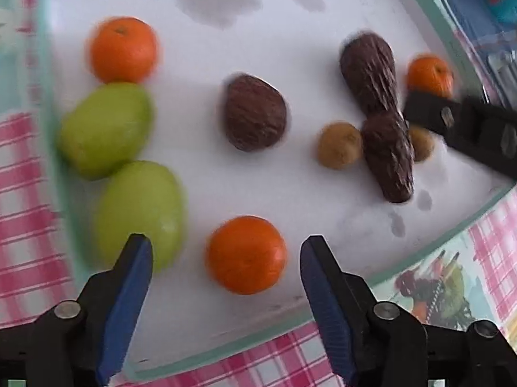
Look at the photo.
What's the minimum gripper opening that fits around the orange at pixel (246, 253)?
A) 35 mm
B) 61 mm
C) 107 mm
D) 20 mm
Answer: A
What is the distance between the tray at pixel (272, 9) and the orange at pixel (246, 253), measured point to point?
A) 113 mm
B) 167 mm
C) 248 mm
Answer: B
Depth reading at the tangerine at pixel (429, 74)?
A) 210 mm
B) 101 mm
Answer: A
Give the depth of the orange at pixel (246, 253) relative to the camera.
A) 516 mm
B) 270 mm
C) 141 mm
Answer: C
